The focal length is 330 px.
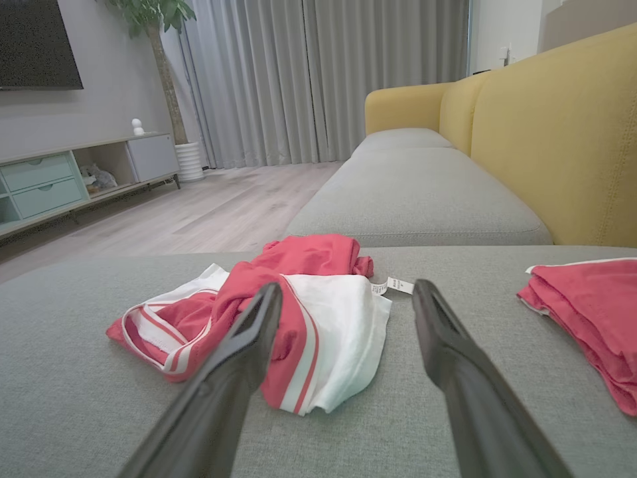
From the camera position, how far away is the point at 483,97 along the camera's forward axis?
131.7cm

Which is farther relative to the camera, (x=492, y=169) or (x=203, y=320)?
(x=492, y=169)

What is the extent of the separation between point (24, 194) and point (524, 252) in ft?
7.897

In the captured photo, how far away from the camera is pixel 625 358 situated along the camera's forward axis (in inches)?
7.54

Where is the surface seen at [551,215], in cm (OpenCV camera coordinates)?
(48.0, -5.0, 64.0)

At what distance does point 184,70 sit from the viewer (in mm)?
3809

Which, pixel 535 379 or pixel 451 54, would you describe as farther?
pixel 451 54

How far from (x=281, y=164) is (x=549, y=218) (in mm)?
3502

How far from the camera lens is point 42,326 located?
14.53 inches

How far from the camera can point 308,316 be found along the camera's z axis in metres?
0.234

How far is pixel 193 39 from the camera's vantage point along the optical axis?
12.096 ft

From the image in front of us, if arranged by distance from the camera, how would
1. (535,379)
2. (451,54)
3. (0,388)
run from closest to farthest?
1. (535,379)
2. (0,388)
3. (451,54)

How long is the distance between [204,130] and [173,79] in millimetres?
600

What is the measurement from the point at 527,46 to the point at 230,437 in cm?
211.7

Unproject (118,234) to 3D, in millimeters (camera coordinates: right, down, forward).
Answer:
(-1196, -26, 2042)

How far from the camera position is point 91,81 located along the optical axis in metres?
2.711

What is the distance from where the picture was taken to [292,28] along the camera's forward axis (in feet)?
11.259
